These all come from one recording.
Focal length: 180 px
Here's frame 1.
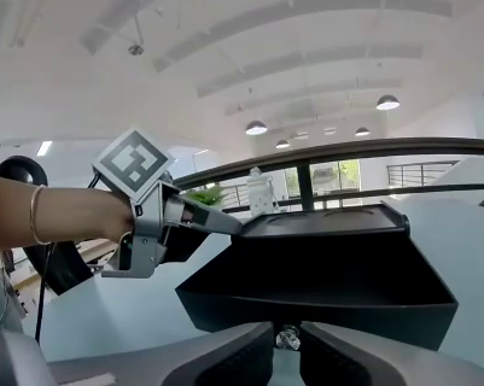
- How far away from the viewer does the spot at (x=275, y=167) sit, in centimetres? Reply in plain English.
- 87 centimetres.
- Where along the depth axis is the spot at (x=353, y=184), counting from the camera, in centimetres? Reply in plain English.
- About 615 centimetres from the camera.
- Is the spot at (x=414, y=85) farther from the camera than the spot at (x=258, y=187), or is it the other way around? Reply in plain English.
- It's the spot at (x=414, y=85).
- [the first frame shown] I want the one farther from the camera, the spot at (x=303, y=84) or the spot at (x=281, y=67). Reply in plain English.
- The spot at (x=303, y=84), it's more distant.
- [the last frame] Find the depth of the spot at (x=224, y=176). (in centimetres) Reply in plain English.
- Close to 99 centimetres.
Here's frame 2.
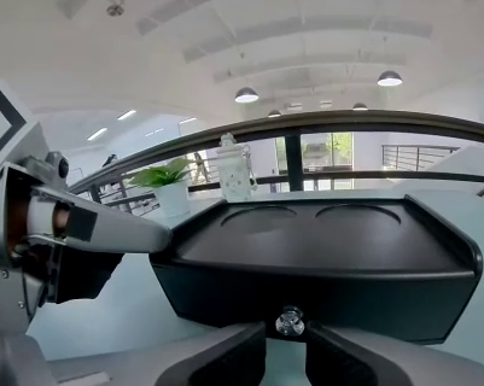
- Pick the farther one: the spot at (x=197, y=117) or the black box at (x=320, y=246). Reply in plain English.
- The spot at (x=197, y=117).
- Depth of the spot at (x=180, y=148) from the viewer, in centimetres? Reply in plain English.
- 88 centimetres, roughly.
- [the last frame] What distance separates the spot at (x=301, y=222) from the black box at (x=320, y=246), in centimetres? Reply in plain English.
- About 4 centimetres apart.
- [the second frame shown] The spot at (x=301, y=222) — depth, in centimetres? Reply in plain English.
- Its depth is about 15 centimetres.
